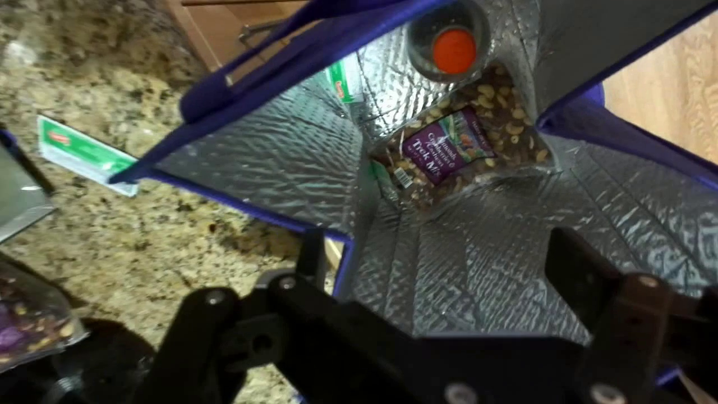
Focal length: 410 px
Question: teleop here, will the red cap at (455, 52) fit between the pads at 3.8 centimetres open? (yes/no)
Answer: no

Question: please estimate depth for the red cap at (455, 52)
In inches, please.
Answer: ~18.9 inches

